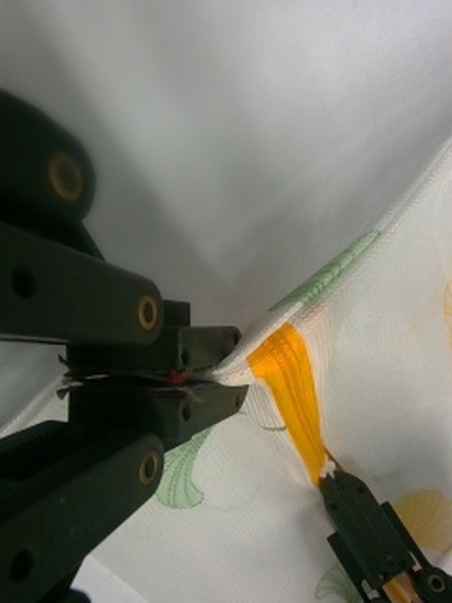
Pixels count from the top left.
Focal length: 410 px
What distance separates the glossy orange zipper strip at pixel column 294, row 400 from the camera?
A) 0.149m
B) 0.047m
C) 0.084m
A) 0.149m

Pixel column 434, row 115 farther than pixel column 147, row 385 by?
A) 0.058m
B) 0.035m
A) 0.058m

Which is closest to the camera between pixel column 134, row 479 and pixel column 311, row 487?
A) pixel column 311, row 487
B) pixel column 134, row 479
B) pixel column 134, row 479

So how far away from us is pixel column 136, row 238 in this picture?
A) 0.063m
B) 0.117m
B) 0.117m

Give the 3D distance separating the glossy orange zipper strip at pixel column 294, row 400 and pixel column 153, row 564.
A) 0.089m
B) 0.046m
A) 0.089m

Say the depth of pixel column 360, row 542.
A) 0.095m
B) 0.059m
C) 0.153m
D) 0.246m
C) 0.153m

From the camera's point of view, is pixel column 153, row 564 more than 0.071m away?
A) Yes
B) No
A) Yes

